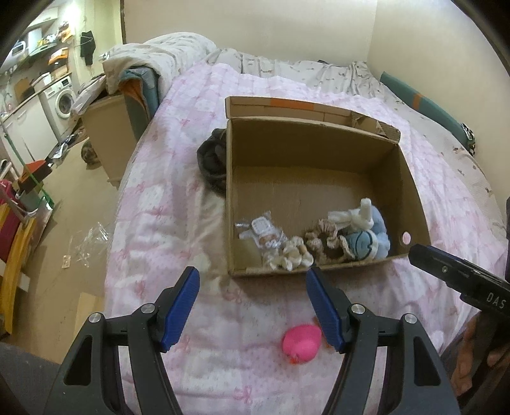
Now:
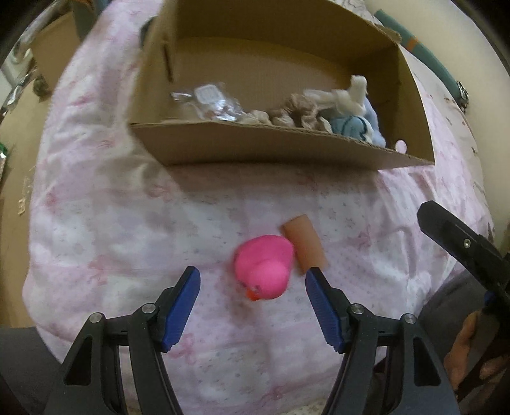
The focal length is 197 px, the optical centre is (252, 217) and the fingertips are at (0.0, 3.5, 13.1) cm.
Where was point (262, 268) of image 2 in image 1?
[300, 344]
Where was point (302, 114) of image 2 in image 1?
[327, 235]
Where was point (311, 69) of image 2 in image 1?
[334, 186]
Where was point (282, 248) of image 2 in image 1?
[314, 332]
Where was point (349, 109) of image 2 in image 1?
[360, 226]
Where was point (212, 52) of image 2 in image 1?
[259, 183]
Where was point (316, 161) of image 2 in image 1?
[337, 270]
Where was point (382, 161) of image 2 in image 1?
[389, 258]
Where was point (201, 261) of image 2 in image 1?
[260, 341]
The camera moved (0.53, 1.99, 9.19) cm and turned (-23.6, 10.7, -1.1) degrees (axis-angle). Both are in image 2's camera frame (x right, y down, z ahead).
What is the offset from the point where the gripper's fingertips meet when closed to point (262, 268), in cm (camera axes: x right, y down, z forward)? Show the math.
Same point in image 1: (300, 344)
Lens distortion: too large to triangulate
Depth by eye ≈ 12.4 cm
Right of the camera = (x - centre x) × depth / focal length = (262 - 252) × 12.4 / 197 = 0.6 cm
Down from the camera = (y - centre y) × depth / focal length = (268 - 217) × 12.4 / 197 = 3.2 cm
Offset = (right, down, depth) - fingertips = (0.6, 3.2, 12.4) - (0.0, 3.5, 13.1) = (0.6, -0.3, -0.7) cm
Between the fingers? yes
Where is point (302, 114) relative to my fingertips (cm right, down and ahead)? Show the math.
Same point in image 1: (327, 235)
Lens distortion: too large to triangulate
Depth by eye ≈ 17.4 cm
Right of the camera ≈ 5.0 cm
Down from the camera ≈ -10.4 cm
Offset = (right, down, depth) - fingertips = (5.0, -10.4, 17.4) - (0.0, 3.5, 13.1) = (5.0, -13.9, 4.3) cm
Between the fingers? no
